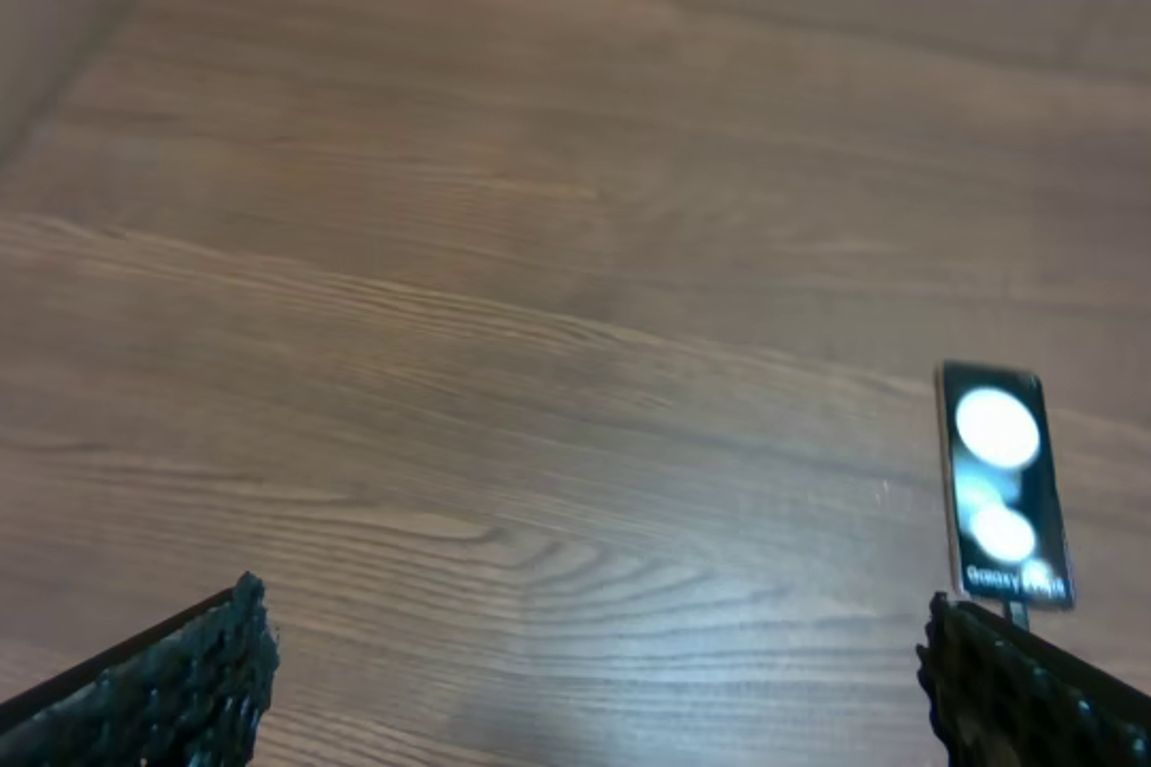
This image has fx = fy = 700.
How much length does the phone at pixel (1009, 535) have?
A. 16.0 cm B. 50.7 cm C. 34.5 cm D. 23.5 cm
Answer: A.
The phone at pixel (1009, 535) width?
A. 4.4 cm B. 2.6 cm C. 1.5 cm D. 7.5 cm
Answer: D.
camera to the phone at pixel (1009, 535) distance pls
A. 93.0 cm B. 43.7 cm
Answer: B.
